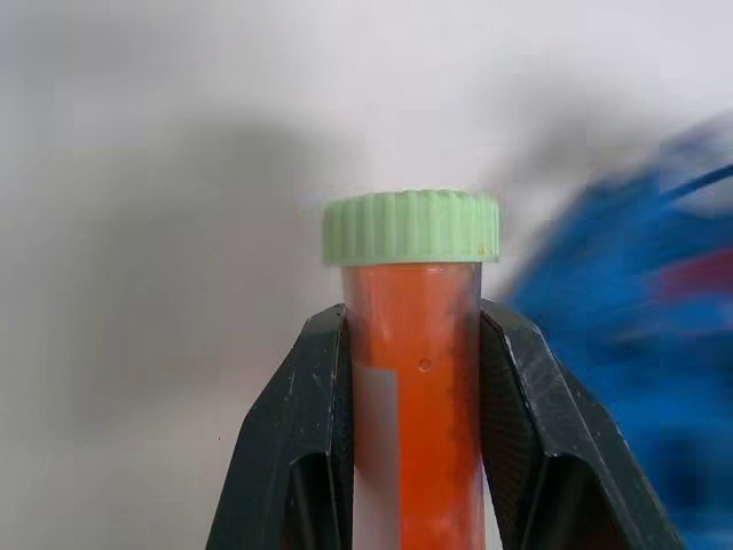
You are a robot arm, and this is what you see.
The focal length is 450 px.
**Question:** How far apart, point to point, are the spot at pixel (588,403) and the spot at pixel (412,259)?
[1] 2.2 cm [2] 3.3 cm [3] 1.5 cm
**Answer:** [2] 3.3 cm

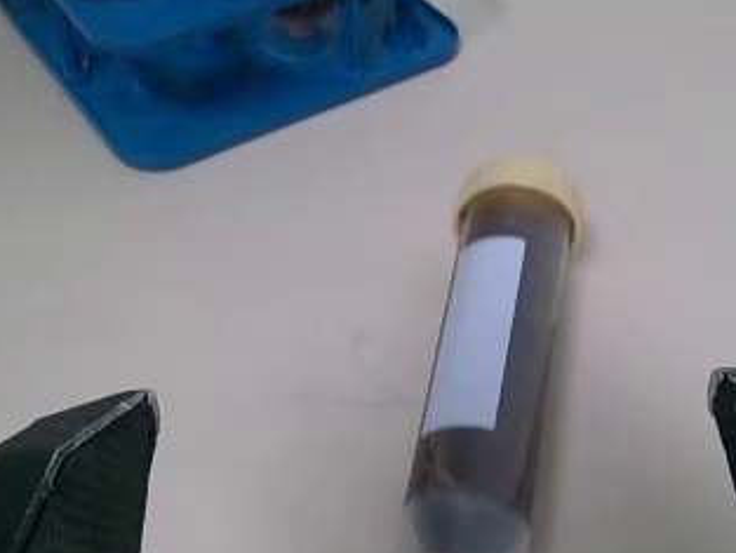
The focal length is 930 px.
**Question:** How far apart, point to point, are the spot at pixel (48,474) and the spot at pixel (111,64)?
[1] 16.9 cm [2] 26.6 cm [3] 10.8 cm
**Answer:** [2] 26.6 cm

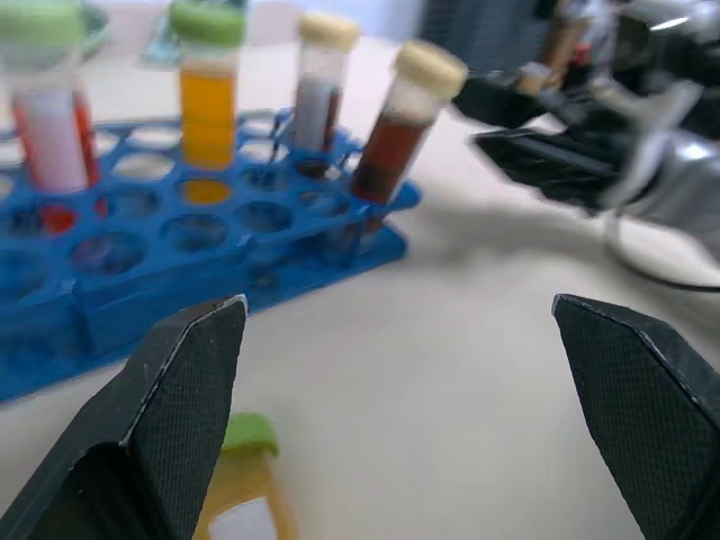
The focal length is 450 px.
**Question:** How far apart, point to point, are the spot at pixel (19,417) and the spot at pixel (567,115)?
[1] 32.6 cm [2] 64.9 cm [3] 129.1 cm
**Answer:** [1] 32.6 cm

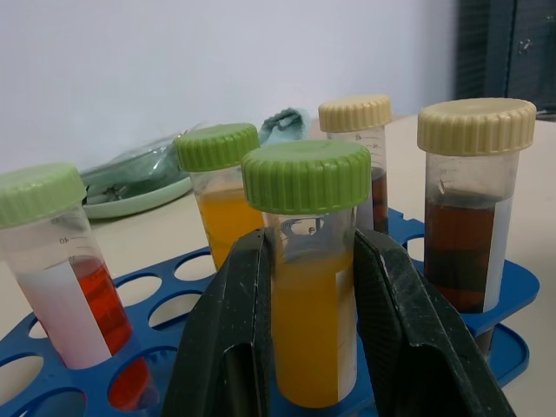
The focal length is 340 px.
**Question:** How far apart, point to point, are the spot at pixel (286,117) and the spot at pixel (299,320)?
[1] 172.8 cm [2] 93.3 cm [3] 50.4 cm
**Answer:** [3] 50.4 cm

